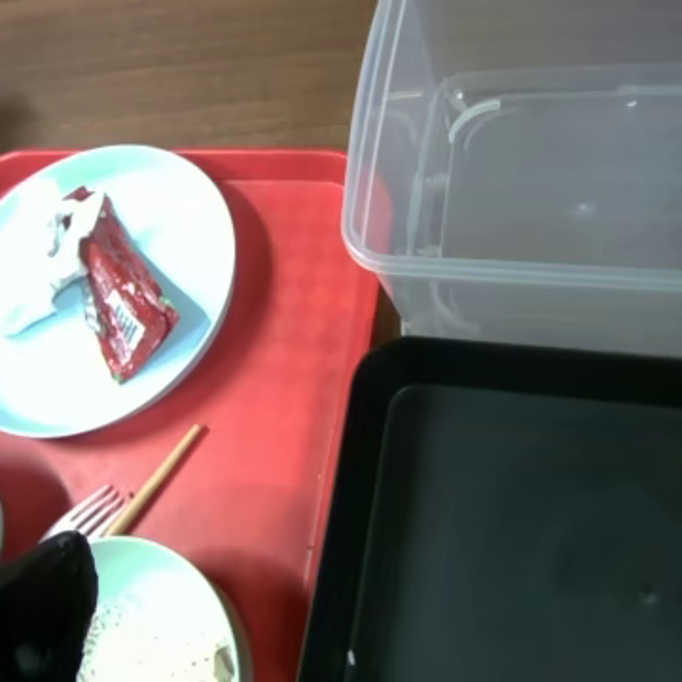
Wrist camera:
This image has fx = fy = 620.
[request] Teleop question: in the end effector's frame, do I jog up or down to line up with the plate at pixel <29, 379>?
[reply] Down
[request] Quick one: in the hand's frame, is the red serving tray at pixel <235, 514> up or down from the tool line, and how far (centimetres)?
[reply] 13.3 cm down
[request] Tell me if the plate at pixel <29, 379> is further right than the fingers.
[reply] No
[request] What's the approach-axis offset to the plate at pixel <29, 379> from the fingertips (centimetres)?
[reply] 23.4 cm
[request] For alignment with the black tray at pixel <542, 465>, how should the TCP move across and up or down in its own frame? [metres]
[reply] 0.071 m right, then 0.100 m down
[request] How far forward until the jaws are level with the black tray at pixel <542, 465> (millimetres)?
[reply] 164 mm
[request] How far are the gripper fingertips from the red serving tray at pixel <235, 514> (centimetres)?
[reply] 22.7 cm
